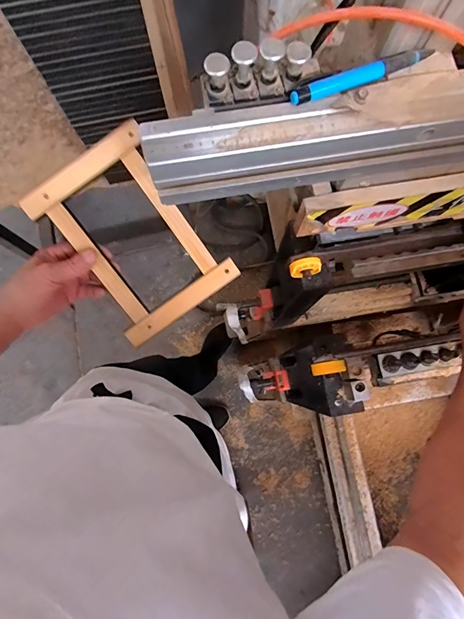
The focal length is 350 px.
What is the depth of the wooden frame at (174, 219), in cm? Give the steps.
Edge pixels: (75, 159), (185, 314)
Actual size across the view ≈ 25.4 cm
Size in the image = √((185 - 75)² + (314 - 159)²) = 190 px
Depth = focal length × actual size / size in the image = 350 × 25.4 / 190 = 46.8 cm
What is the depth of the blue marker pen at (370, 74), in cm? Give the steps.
Edge pixels: (288, 97), (433, 52)
Actual size across the view ≈ 12.3 cm
Size in the image = √((433 - 288)² + (97 - 52)²) = 152 px
Depth = focal length × actual size / size in the image = 350 × 12.3 / 152 = 28.3 cm
